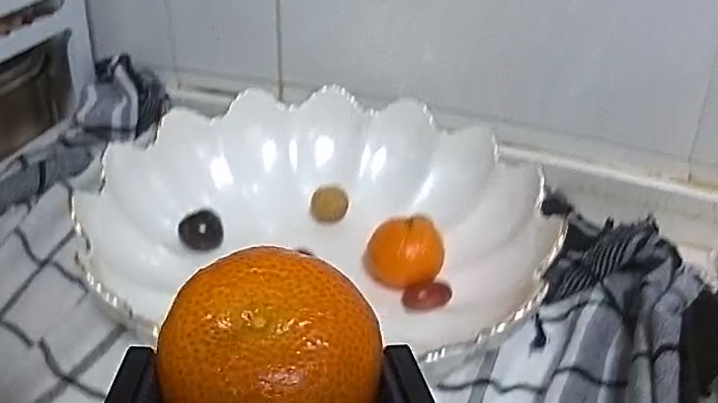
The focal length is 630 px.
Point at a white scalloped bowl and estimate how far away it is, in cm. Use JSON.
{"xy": [255, 161], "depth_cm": 46.1}
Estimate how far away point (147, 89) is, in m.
0.545
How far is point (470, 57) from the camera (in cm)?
43.9
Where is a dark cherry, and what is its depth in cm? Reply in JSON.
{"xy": [198, 230], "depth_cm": 40.3}
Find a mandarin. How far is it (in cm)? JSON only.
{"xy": [266, 344], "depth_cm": 10.3}
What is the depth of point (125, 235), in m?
0.380
